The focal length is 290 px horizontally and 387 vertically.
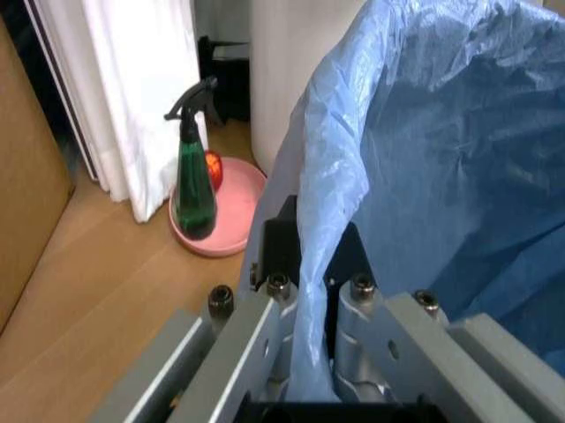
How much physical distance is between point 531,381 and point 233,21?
0.97 m

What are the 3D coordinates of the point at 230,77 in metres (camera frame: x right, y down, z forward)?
(-0.140, -0.289, 0.803)

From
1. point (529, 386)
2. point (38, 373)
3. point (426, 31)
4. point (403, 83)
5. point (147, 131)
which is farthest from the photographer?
point (147, 131)

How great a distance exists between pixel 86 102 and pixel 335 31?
1.397ft

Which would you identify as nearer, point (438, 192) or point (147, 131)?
point (438, 192)

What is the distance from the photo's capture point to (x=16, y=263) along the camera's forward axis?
0.46 m

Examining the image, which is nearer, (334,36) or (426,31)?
(426,31)

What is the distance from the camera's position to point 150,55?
46.5 cm

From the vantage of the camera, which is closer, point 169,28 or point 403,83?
point 403,83

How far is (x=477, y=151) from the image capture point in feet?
0.62

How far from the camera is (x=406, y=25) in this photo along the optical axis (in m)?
0.13

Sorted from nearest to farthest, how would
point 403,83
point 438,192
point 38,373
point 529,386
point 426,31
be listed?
point 529,386, point 426,31, point 403,83, point 438,192, point 38,373

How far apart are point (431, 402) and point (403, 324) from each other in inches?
0.54

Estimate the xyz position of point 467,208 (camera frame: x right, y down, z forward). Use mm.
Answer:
(138, -3, 209)

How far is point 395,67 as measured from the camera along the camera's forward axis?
0.14 meters

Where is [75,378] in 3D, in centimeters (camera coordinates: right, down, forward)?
(-30.2, 18.3, 41.5)

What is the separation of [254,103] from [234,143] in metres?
0.13

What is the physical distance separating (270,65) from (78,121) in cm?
36.5

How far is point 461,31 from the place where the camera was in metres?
0.14

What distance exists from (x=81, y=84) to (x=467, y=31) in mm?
537

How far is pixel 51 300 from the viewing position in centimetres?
47.5

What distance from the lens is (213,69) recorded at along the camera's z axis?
0.82m

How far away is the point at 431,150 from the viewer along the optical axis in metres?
0.19
